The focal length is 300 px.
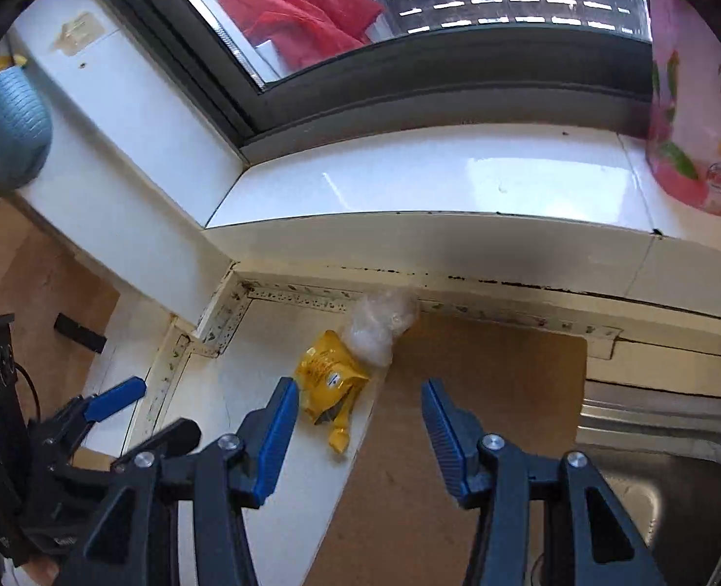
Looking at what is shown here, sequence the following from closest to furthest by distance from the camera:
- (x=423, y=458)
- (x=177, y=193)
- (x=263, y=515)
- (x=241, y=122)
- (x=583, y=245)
(x=583, y=245)
(x=423, y=458)
(x=263, y=515)
(x=177, y=193)
(x=241, y=122)

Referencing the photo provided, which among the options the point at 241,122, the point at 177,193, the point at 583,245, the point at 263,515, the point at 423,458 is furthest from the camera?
the point at 241,122

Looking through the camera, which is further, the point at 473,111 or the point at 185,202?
the point at 185,202

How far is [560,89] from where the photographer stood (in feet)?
0.506

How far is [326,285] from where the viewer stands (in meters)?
0.314

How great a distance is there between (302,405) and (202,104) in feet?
1.242

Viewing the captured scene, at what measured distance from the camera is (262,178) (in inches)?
12.81

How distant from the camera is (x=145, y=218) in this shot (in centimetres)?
27.4

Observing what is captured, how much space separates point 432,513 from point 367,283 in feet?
0.677

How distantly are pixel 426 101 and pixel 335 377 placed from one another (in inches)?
9.92

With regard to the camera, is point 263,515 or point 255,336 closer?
point 263,515

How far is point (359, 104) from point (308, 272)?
183mm

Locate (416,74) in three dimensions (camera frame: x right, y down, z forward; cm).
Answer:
(5.1, -20.2, 21.8)

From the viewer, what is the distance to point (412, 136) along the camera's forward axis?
0.239m

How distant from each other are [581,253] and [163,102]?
1.434ft

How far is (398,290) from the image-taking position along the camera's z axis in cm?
26.1

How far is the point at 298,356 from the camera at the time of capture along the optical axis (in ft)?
1.024

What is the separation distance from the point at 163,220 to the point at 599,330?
459 millimetres

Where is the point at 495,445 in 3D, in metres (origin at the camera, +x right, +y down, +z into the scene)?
(0.040, 0.045, 0.074)

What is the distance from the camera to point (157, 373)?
0.368 meters

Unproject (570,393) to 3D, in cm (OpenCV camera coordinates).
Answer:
(16.0, 7.5, 17.6)

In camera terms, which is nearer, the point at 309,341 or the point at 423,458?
the point at 423,458

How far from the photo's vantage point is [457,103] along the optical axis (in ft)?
0.681
